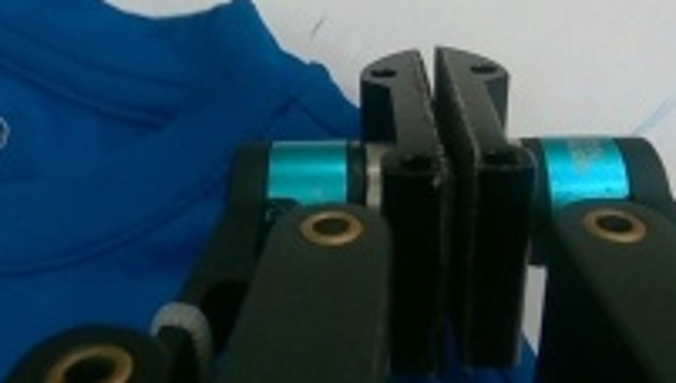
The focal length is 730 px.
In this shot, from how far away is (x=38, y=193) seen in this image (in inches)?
5.53

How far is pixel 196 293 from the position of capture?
0.242 ft

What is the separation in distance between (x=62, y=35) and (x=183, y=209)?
61 mm

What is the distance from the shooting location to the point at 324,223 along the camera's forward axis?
2.99 inches

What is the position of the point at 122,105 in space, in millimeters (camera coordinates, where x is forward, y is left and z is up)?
(152, 45, 18)

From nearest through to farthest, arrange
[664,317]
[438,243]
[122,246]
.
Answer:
[664,317], [438,243], [122,246]

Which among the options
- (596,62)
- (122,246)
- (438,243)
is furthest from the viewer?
(596,62)

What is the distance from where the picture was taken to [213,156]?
13.7 cm

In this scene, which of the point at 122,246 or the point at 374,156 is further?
the point at 122,246

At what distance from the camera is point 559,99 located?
0.487 feet

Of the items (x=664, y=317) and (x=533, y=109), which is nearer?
(x=664, y=317)

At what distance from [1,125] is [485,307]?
11.5 cm

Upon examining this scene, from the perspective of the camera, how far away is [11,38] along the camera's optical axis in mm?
165

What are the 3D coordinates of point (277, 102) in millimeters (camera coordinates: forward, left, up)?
(143, 12, 18)

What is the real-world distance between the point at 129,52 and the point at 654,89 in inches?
4.39

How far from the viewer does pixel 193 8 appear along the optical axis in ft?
0.562

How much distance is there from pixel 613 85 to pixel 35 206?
11.6 cm

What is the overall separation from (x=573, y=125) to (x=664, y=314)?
0.090 metres

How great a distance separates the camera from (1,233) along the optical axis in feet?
0.444

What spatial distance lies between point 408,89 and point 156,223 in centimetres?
5.5

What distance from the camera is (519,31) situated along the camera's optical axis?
6.16 inches

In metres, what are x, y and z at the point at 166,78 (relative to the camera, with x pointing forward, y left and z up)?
(0.153, 0.036, 0.024)

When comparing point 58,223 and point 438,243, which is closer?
point 438,243
